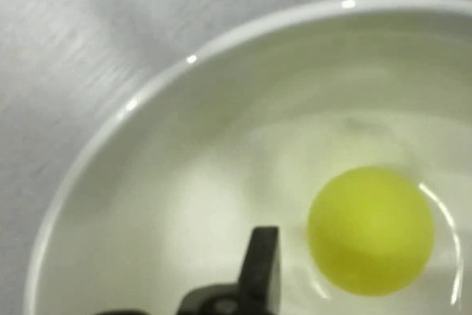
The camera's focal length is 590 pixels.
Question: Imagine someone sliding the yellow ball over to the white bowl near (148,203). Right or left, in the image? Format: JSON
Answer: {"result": "left"}

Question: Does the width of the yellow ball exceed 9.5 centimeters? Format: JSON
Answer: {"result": false}

